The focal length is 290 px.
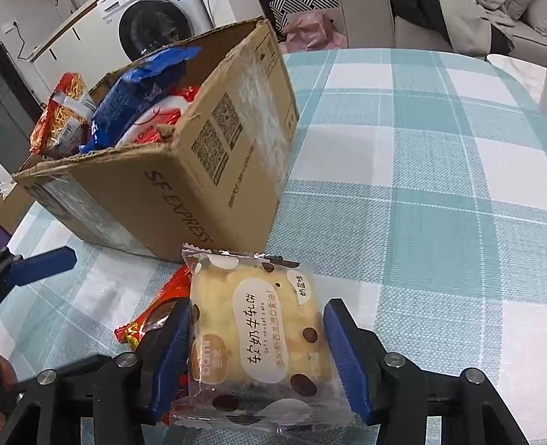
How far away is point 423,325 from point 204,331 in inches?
4.58

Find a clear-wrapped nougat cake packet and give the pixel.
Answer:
(246, 318)

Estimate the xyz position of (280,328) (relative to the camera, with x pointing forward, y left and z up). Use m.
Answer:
(0.106, -0.003, -0.041)

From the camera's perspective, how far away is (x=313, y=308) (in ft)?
0.389

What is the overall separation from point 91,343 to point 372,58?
473mm

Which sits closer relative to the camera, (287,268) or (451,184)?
(287,268)

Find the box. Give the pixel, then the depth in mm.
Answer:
(198,174), 116 mm

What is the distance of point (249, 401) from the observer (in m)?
0.085

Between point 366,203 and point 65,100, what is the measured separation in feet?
0.809

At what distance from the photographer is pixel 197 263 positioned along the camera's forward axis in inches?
4.67

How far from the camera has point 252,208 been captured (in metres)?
0.169

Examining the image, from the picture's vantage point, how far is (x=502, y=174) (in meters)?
0.177

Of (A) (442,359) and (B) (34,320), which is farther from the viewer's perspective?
(B) (34,320)

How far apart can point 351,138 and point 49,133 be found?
9.91 inches

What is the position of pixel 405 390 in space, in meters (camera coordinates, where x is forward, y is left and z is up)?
(0.061, -0.036, -0.044)

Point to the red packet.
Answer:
(153, 314)

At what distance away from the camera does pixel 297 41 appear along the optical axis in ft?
5.103

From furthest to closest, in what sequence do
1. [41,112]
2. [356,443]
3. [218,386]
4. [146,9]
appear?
1. [41,112]
2. [146,9]
3. [356,443]
4. [218,386]

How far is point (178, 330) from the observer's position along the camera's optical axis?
0.088 meters

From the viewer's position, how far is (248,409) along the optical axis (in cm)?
8.5
